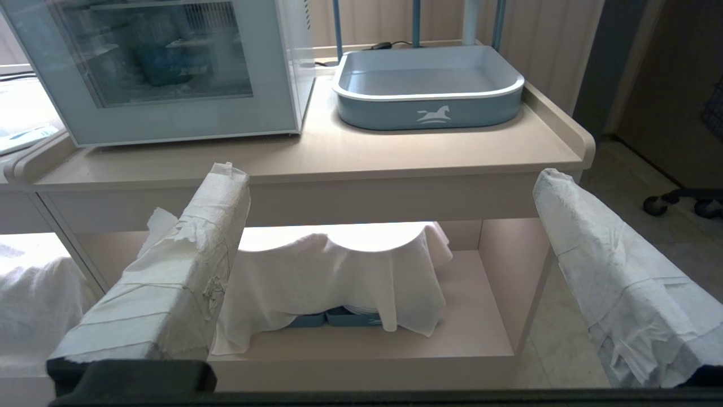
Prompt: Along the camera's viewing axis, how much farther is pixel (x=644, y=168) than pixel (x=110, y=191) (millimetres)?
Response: 1489

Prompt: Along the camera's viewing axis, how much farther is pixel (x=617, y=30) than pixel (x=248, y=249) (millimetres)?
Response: 1267

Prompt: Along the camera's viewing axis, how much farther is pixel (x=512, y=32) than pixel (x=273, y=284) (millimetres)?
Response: 252

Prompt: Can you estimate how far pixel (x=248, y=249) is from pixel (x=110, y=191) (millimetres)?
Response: 287

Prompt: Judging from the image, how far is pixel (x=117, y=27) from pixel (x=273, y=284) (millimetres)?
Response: 538

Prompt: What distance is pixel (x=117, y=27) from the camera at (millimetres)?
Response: 521

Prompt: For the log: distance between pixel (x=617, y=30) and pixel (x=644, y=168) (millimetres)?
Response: 786

